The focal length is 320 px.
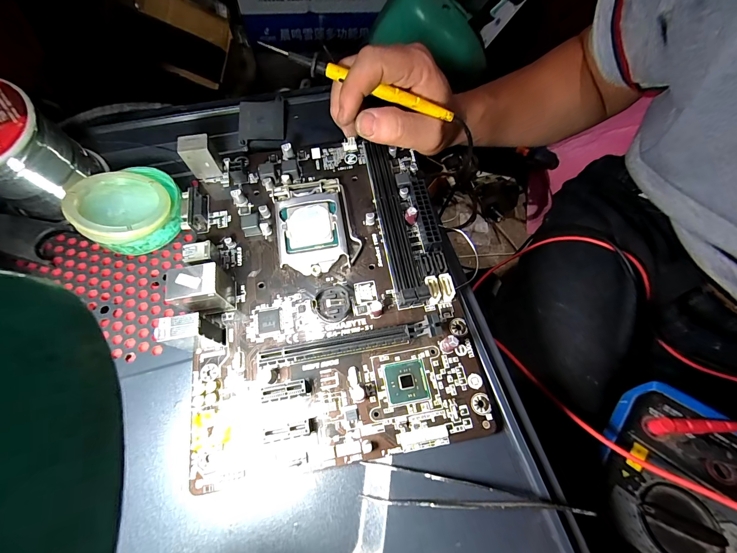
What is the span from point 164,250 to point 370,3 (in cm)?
61.6

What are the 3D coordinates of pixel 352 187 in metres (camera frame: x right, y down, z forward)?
(-0.012, -0.068, 0.245)

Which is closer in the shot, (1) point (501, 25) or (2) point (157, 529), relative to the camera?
(2) point (157, 529)

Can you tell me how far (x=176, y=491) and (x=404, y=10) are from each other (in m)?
0.639

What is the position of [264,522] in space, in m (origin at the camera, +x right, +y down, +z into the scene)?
(-0.053, 0.127, 0.164)

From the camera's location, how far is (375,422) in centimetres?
17.9

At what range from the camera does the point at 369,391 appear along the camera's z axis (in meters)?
0.186

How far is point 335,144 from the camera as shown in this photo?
10.27 inches

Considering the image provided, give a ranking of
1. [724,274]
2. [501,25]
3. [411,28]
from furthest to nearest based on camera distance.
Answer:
[501,25]
[411,28]
[724,274]

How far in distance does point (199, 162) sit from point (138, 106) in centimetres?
9.0

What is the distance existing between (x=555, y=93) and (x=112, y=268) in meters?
0.405

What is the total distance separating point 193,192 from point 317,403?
0.171m

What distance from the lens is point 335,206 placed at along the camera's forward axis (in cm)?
23.2

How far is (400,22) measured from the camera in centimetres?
50.4

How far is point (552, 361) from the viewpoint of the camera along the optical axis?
24.9 cm

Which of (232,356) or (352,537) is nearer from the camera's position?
(352,537)

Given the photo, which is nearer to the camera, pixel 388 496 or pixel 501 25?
pixel 388 496

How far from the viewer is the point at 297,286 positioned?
0.215 metres

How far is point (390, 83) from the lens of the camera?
0.746 feet

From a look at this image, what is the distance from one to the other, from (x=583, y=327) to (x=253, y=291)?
261 mm

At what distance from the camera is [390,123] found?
0.226 m

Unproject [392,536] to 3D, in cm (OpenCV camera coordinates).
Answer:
(1.2, 13.1, 16.0)

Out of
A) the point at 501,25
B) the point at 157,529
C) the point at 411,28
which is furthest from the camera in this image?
the point at 501,25
